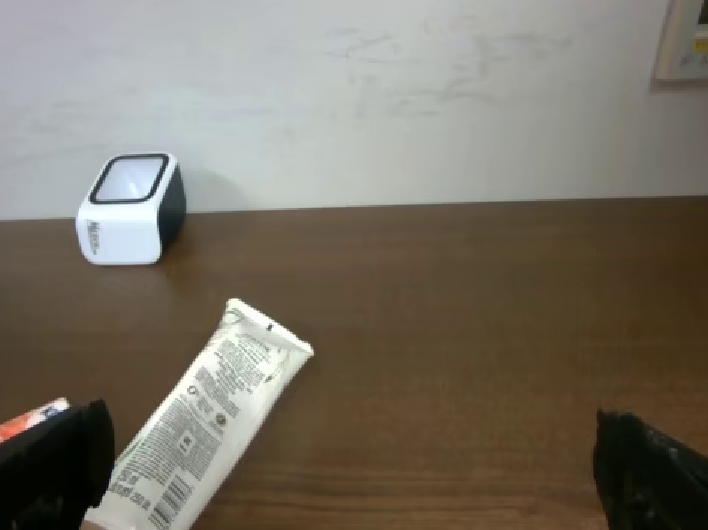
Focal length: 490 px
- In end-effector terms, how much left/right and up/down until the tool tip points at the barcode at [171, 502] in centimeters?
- Left by 8.5 cm; down by 13.8 cm.
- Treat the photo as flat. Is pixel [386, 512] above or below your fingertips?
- Below.
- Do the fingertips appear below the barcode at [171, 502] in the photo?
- No.
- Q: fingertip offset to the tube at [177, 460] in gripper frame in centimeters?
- Left by 8.6 cm; down by 13.0 cm; forward by 11.4 cm.
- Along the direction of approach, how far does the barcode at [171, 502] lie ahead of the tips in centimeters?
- 9.5 cm.
